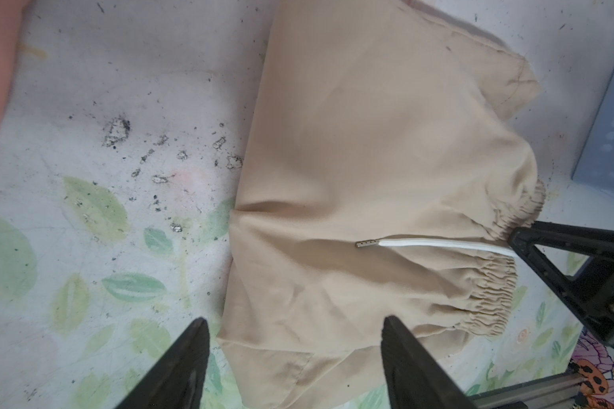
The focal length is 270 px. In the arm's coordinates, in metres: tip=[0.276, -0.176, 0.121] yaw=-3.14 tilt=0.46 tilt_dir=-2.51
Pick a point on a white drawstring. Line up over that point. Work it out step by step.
White drawstring: at (390, 241)
Spot straight below the gripper: (246, 244)
Offset right in the picture ≈ 0.109 m
Offset up in the picture ≈ -0.013 m
Picture right, in the arm's axes = (cos(yaw), sin(yaw)) = (cos(-3.14), sin(-3.14)) = (-1.000, -0.002)
Picture up, in the arm's axes = (-sin(yaw), cos(yaw)) = (0.002, -1.000)
Move = offset right * picture right + offset up * picture up = 0.109 * (-1.000, -0.002) + (-0.013) * (0.002, -1.000) = (-0.109, 0.013) m
Target = tip + move = (0.276, -0.176) + (-0.109, 0.013) = (0.167, -0.163) m
Distance to move = sqrt((-0.109)^2 + 0.013^2) = 0.110 m
Lined up to begin with (within 0.02 m)? 0.110 >= 0.02, so no
